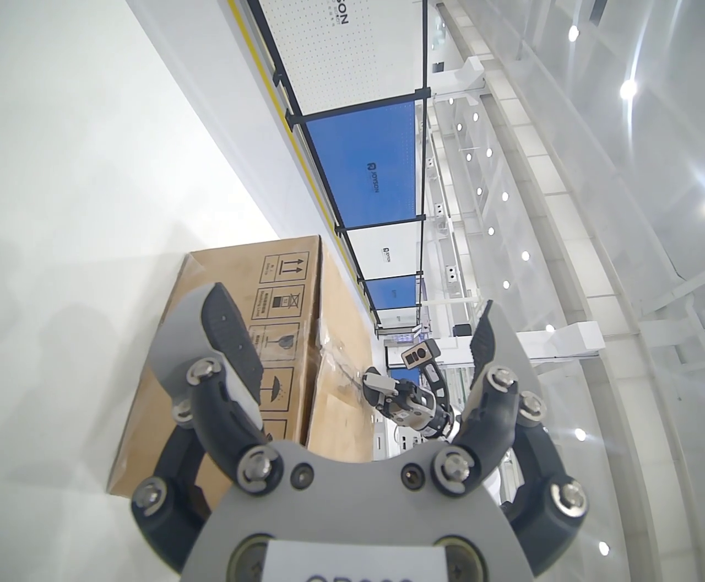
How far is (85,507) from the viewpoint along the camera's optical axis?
176 millimetres

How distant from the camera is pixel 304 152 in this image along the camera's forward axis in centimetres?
239.4

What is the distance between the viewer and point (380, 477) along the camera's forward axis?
61 millimetres

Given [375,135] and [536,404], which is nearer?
[536,404]

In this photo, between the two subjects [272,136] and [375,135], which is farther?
[375,135]

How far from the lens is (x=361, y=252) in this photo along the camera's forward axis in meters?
3.797

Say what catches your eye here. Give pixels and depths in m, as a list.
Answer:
- box (292, 264): 0.245 m

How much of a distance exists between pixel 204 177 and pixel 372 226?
3.094m

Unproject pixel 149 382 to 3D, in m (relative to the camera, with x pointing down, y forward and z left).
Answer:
(0.084, 0.232, 0.192)

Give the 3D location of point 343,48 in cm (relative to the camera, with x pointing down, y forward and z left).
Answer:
(-163.6, 169.3, 10.4)

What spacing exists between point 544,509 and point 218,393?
0.282 feet

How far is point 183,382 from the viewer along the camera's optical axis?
0.075 metres

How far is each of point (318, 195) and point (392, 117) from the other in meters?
1.030

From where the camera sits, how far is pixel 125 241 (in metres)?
0.230

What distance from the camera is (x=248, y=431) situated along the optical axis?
6.8 centimetres

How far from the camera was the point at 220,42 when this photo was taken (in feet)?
4.145

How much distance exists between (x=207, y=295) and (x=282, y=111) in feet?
8.029

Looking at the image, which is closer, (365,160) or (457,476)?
(457,476)
